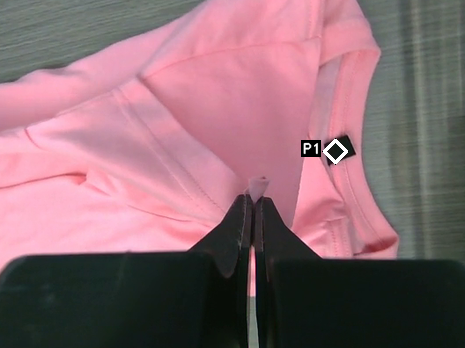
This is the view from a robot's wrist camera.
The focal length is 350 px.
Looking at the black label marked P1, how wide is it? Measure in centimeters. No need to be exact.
2
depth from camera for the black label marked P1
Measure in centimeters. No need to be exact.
25
